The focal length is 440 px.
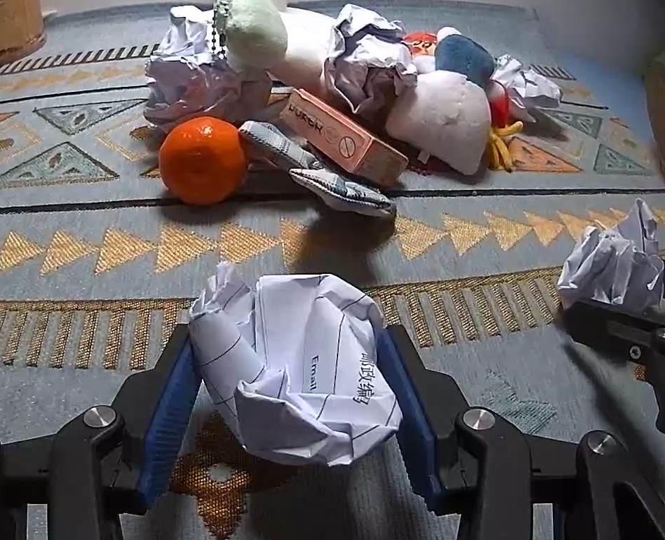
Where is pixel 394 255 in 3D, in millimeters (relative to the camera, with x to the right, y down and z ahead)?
(28, -6, 191)

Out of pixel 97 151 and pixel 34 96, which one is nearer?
pixel 97 151

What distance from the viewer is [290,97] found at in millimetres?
206

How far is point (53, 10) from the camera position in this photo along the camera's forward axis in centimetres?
32.6

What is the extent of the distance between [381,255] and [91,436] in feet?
0.47

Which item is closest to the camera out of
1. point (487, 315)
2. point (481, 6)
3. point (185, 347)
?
point (185, 347)

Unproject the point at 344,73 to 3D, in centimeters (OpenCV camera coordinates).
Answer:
(0.8, -10.0, 20.7)

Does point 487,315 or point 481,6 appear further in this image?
point 481,6

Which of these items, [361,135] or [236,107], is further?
[236,107]

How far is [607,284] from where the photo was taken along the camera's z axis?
0.16m

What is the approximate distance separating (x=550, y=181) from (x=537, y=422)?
0.549 feet

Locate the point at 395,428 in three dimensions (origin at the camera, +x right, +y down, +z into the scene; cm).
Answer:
(1.5, 3.6, 9.3)

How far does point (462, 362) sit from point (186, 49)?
7.68 inches

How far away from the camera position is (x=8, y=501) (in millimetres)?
56

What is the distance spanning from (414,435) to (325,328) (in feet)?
0.12

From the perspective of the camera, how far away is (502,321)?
17.4cm

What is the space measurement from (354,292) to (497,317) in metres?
0.09

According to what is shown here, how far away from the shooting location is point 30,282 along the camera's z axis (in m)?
0.15

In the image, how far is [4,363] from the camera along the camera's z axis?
0.12 meters

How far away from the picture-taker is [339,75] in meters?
0.21

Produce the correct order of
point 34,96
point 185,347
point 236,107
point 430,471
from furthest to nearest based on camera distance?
point 34,96 → point 236,107 → point 185,347 → point 430,471

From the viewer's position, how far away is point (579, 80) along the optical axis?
0.41 m

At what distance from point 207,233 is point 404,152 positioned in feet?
0.41
